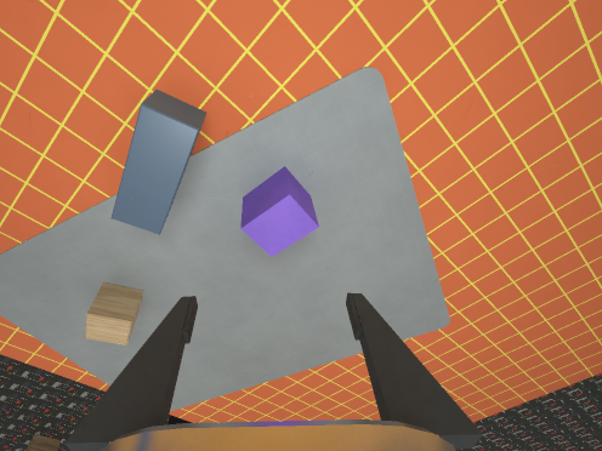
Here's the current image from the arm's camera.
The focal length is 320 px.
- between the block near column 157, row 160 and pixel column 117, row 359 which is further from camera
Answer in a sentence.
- Pixel column 117, row 359 is more distant.
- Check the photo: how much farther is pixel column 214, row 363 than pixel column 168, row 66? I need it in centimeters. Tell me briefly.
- By about 20.2 centimetres.
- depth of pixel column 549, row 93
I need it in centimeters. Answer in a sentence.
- It's about 25.6 centimetres away.
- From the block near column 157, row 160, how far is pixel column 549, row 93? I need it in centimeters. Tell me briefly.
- 28.8 centimetres or so.
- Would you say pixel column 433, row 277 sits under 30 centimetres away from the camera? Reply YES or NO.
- NO
